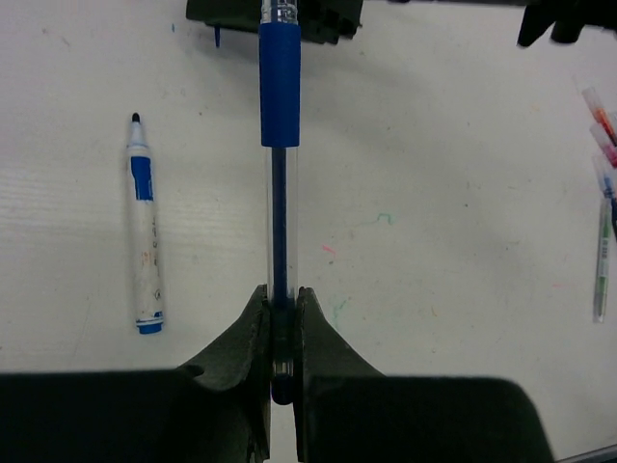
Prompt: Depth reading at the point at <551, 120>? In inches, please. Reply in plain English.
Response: Estimated at 17.3 in.

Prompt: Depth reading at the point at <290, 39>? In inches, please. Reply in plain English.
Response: Estimated at 3.3 in.

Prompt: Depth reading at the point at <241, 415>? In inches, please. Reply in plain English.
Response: Estimated at 2.7 in.

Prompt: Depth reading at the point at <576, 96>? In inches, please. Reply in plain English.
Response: Estimated at 18.4 in.

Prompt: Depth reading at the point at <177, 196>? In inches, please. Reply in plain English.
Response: Estimated at 9.9 in.

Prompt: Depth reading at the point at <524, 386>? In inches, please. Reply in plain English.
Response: Estimated at 14.3 in.

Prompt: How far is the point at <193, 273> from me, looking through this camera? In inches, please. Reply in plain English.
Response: The camera is 9.8 in from the point at <193, 273>.

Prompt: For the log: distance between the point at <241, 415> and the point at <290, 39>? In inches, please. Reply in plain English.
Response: 3.1 in or so.

